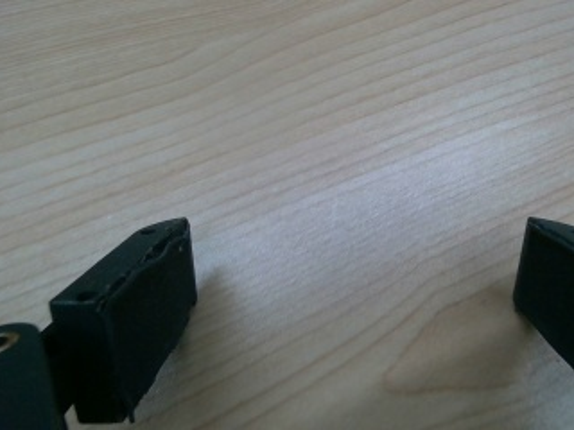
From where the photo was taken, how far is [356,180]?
117mm

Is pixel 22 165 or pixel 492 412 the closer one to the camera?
pixel 492 412

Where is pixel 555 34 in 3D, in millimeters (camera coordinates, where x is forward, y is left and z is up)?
(137, -100, 67)

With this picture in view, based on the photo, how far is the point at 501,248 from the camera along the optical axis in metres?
0.104

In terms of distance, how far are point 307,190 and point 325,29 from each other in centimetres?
7.0

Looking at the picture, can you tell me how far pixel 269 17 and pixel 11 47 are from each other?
9.9 centimetres

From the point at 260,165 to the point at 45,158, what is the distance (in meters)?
0.070

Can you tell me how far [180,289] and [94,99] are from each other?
0.090 metres

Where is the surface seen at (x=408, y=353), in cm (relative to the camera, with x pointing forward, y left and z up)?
(9.5, -3.0, -3.5)

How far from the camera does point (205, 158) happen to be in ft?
0.408

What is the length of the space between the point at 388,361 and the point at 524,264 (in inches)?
1.54

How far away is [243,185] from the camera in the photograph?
119 millimetres

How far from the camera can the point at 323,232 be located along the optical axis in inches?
4.36

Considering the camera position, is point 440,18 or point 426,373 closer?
point 426,373

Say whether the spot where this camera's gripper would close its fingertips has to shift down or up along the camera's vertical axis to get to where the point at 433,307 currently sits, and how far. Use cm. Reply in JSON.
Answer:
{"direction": "down", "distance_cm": 1.8}

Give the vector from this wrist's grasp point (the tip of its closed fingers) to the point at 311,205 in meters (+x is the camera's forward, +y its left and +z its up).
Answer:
(0.003, 0.011, 0.009)

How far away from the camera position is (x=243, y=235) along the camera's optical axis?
0.368 feet

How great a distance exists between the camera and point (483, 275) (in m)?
0.101

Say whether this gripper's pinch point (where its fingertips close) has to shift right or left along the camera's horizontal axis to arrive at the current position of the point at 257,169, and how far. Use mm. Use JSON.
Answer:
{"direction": "left", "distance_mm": 28}

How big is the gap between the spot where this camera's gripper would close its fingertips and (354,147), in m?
0.030

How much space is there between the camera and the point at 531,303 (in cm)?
8.0

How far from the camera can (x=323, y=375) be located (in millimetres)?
94

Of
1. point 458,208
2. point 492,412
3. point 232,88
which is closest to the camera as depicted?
point 492,412

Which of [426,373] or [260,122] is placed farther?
[260,122]

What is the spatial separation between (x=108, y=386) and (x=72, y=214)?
0.070 metres

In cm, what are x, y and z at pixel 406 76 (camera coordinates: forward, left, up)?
(13.3, -4.2, 4.9)

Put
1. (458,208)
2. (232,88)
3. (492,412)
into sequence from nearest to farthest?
(492,412)
(458,208)
(232,88)
